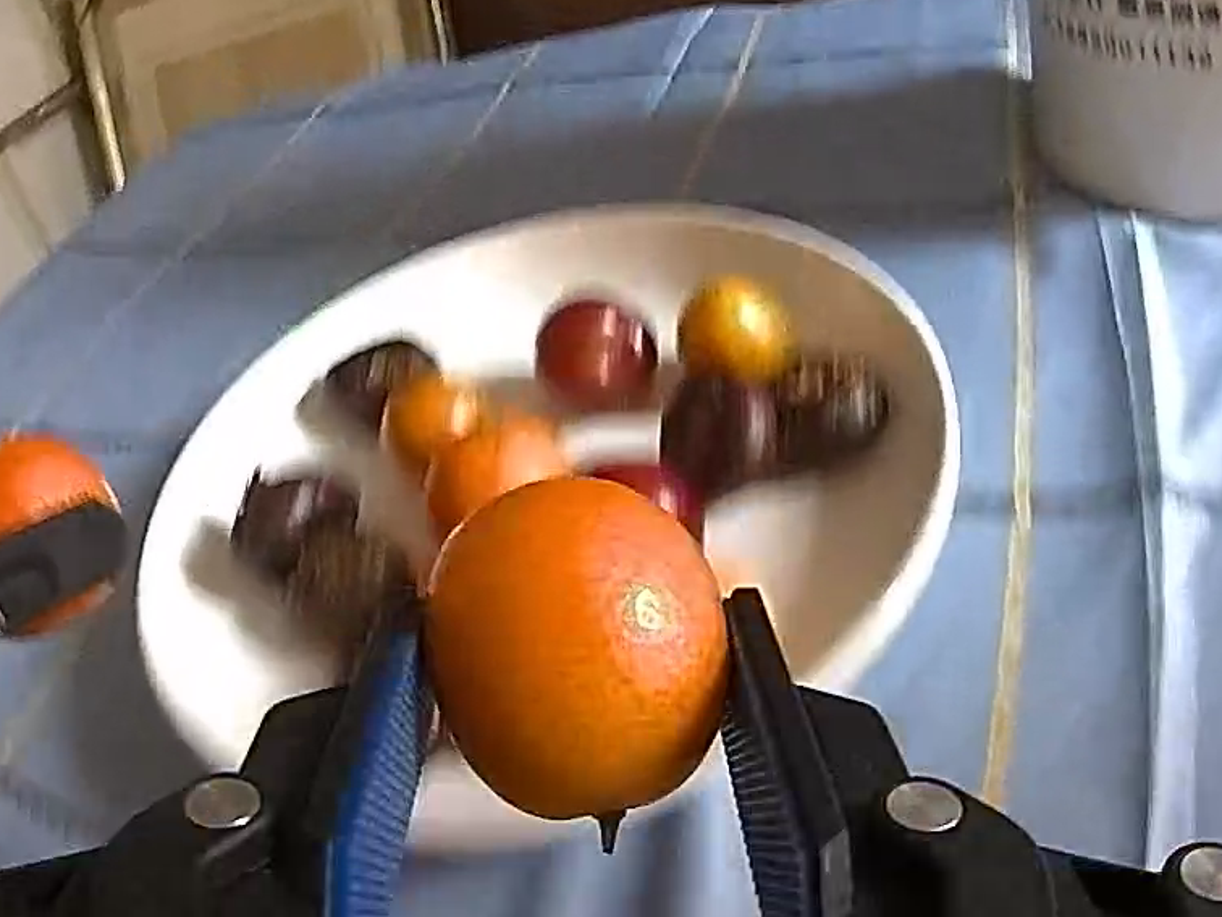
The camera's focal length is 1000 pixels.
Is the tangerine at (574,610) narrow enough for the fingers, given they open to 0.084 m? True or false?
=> true
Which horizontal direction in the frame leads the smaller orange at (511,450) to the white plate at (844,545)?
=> right
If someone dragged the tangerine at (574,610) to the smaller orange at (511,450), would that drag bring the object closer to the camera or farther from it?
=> farther
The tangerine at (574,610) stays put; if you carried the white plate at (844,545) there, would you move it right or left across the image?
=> left
